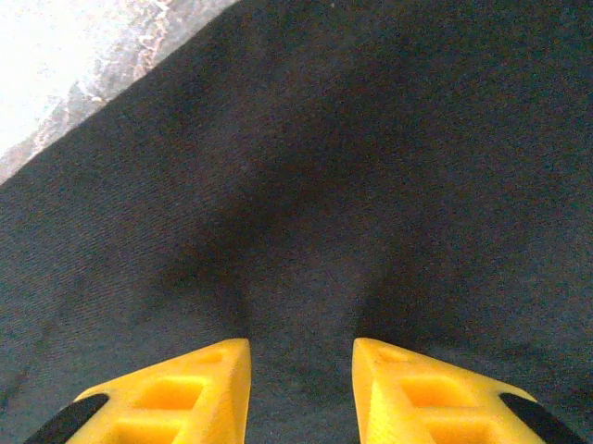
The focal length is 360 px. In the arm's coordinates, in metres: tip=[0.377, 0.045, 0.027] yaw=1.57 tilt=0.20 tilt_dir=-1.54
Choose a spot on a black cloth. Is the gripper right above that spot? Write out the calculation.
Black cloth: at (336, 171)
Where the gripper would land: (308, 328)
Error right in the picture ≈ 0.006 m
Error up in the picture ≈ 0.046 m
Picture right, in the arm's axes = (cos(yaw), sin(yaw)) = (cos(1.57), sin(1.57)) = (0.001, 1.000)
Picture up, in the arm's axes = (-sin(yaw), cos(yaw)) = (-1.000, 0.001)
Move = error right · picture right + error up · picture up = 0.006 · (0.001, 1.000) + 0.046 · (-1.000, 0.001) = (-0.046, 0.006) m
Goal = tip + move = (0.377, 0.045) + (-0.046, 0.006) = (0.331, 0.051) m
Distance to move = √((-0.046)² + 0.006²) = 0.046 m
Lined up (within 0.02 m)? 0.046 ≥ 0.02, so no
